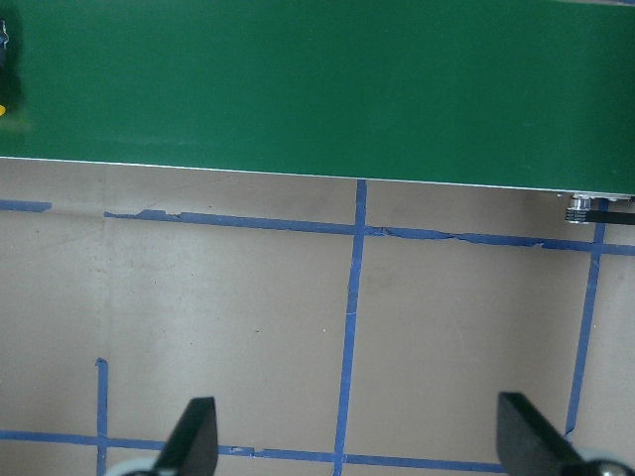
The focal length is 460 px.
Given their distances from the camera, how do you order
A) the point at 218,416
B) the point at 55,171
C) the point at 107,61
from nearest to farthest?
the point at 107,61 < the point at 55,171 < the point at 218,416

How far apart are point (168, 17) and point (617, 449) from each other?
0.599m

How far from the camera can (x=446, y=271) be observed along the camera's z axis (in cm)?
45.8

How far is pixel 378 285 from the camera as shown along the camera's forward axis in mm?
459

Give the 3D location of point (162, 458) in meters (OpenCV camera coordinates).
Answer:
(-0.038, 0.053, 0.111)

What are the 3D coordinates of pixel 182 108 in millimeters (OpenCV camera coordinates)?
(-110, -104, 369)

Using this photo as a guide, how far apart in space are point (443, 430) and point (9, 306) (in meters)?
0.457

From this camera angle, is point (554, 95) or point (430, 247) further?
point (430, 247)

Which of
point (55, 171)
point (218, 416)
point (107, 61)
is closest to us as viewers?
point (107, 61)

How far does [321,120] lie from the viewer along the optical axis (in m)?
0.371

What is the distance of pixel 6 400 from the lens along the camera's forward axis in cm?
47.0

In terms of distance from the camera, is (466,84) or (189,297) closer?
(466,84)

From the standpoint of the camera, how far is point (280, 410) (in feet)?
1.553

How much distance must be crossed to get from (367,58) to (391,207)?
145 millimetres

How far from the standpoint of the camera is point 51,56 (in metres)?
0.364

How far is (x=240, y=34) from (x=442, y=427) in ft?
1.377

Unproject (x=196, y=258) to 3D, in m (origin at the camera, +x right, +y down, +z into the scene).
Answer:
(-0.121, 0.020, 0.455)

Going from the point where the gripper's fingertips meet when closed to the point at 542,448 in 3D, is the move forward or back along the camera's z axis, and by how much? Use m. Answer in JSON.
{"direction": "back", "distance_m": 0.045}

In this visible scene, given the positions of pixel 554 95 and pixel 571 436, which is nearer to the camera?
pixel 554 95

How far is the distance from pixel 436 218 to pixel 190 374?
0.955 feet

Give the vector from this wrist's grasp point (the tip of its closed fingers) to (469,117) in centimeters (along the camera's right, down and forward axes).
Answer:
(10.9, -15.5, 21.1)

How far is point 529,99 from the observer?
0.371 m

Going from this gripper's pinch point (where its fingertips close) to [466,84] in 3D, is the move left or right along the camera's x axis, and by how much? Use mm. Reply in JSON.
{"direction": "right", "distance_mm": 106}

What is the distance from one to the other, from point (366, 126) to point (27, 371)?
415mm

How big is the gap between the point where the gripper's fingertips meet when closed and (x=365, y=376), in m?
0.322

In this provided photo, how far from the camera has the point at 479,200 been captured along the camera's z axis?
450 millimetres

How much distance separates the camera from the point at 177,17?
0.362 m
